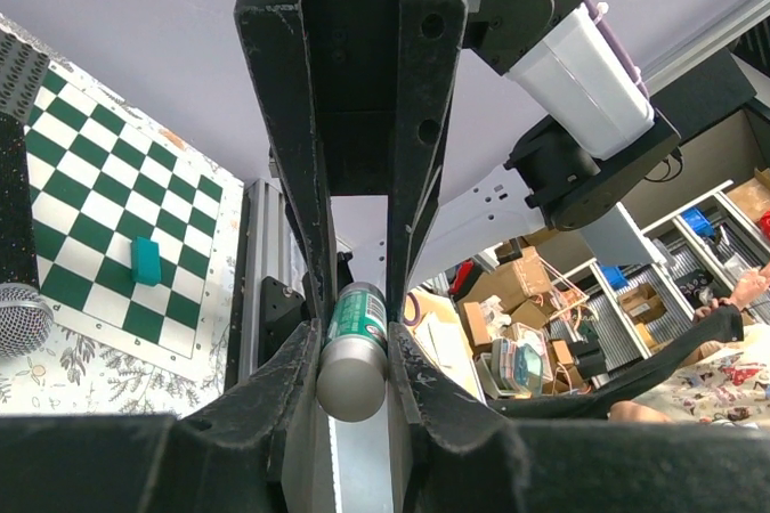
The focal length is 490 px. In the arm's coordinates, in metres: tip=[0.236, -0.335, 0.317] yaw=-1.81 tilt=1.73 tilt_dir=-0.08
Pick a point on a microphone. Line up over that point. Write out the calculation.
Microphone: pixel (10, 317)
Going straight down, the gripper lands at: (353, 333)
Gap right in the image ~ -0.079 m
Gap up in the image ~ 0.139 m
Image right, in the arm's axes = (cos(yaw), sin(yaw)) = (cos(-1.81), sin(-1.81)) = (-0.237, -0.972)
Image up, in the arm's axes = (-sin(yaw), cos(yaw)) = (0.972, -0.237)
Move = gap right * image right + gap up * image up = -0.079 * (-0.237, -0.972) + 0.139 * (0.972, -0.237) = (0.154, 0.044) m
Goal = tip + move = (0.236, -0.335) + (0.154, 0.044) = (0.390, -0.291) m
Distance to move = sqrt(0.154**2 + 0.044**2) = 0.160 m
Already lined up (within 0.02 m)? 0.160 >= 0.02, so no
